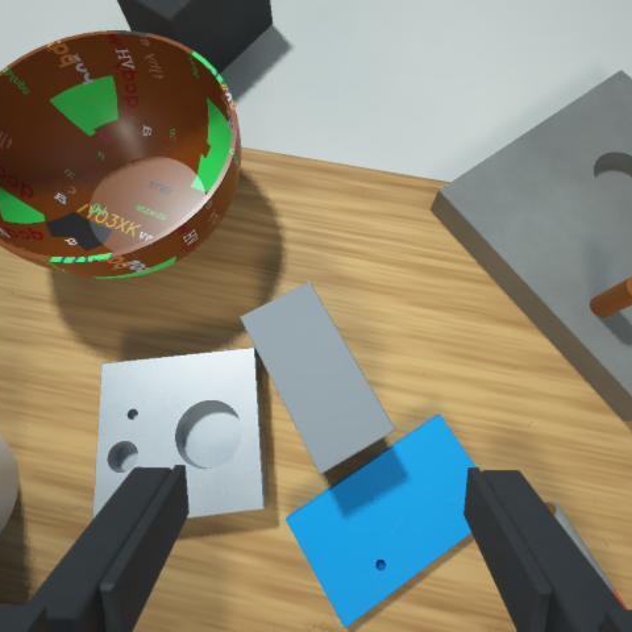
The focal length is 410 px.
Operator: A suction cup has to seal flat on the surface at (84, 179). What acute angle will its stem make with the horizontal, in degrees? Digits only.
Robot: 48
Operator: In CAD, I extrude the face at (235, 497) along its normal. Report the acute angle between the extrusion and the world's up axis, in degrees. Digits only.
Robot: 0
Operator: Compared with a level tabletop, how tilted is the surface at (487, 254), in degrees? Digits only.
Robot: 89
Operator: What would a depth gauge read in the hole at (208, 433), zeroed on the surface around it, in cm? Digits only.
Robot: 0.9
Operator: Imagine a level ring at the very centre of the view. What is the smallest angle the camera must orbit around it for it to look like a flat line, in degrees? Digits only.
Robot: 72
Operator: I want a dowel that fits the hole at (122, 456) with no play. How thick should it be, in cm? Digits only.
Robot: 1.3
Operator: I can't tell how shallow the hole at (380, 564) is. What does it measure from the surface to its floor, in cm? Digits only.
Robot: 0.5
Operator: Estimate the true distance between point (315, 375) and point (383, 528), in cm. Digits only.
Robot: 7.5
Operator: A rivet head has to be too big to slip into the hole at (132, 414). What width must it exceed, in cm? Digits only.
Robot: 0.5
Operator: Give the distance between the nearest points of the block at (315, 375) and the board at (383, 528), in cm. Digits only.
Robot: 0.7
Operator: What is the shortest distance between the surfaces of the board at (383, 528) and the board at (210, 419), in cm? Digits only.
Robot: 1.0
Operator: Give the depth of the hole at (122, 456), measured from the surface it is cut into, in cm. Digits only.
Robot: 0.9
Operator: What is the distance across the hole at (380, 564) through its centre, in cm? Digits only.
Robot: 0.4
